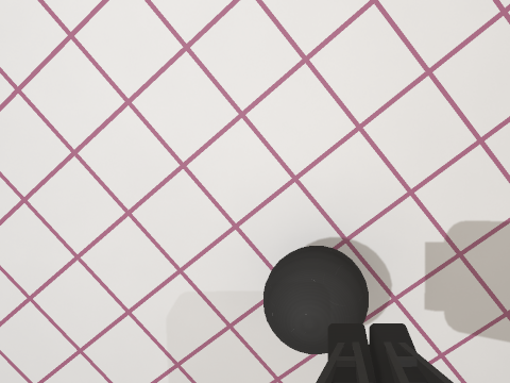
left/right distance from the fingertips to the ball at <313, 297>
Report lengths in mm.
Left: 14 millimetres

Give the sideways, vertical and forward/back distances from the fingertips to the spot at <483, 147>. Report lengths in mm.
Right: 56 millimetres / up: 47 millimetres / forward: 88 millimetres

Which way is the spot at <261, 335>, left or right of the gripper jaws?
Left

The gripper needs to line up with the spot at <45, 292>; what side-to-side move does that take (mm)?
Left: 145 millimetres

